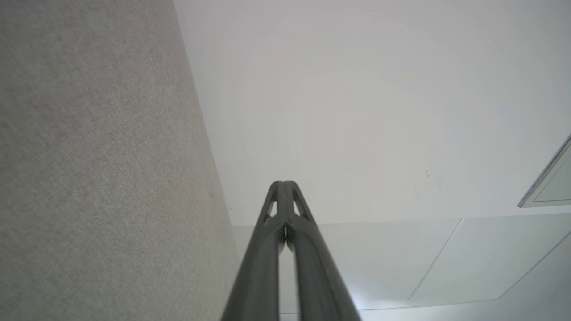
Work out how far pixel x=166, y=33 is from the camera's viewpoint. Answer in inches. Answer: 11.2 inches
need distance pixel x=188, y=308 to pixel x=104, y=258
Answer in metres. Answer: 0.186 metres
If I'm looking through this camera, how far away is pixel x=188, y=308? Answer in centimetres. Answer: 29.7 centimetres
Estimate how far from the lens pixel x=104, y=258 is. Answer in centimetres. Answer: 16.8 centimetres
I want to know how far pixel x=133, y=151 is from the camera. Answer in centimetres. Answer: 20.5 centimetres
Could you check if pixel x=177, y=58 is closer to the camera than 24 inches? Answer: yes
